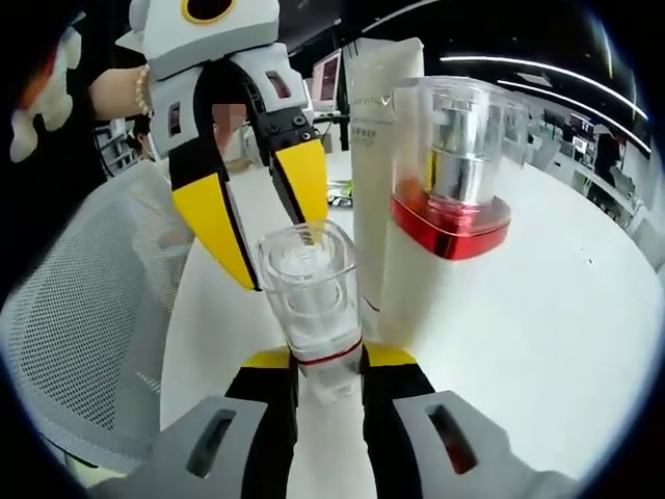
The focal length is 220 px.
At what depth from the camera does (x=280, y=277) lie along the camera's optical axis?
0.062 m

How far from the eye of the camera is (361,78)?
3.39 inches

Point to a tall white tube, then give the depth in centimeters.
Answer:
(376,156), 9.6 centimeters

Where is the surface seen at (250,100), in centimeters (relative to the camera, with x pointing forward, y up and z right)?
(8.3, 7.2, -3.8)

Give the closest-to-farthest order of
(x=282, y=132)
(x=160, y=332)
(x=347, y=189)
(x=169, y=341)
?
1. (x=282, y=132)
2. (x=169, y=341)
3. (x=160, y=332)
4. (x=347, y=189)

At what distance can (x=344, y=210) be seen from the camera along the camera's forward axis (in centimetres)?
33.9

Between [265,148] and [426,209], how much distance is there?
0.227ft

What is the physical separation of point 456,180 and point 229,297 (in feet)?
0.745

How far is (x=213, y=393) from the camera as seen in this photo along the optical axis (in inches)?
5.08

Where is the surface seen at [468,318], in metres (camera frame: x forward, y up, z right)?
(0.162, -0.062, 0.124)

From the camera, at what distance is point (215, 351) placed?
0.161 meters

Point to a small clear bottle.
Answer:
(310,296)

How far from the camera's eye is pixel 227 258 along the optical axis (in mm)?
76

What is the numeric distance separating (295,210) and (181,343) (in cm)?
18.9

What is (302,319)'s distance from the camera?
0.222 ft

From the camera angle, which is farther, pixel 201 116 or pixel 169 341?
pixel 169 341

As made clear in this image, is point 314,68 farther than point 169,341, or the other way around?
point 314,68

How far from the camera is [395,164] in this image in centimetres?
8.6

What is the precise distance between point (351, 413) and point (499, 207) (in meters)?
0.144
